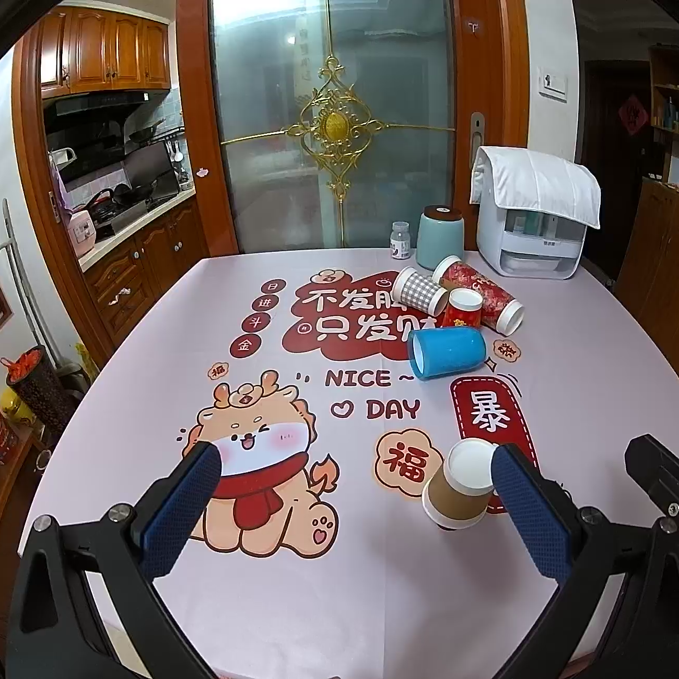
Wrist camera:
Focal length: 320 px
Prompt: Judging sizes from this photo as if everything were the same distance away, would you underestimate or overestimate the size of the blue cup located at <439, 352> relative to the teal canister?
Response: overestimate

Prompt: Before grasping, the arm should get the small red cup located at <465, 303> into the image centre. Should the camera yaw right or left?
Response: right

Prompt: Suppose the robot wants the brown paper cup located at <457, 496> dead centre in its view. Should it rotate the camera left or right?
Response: right

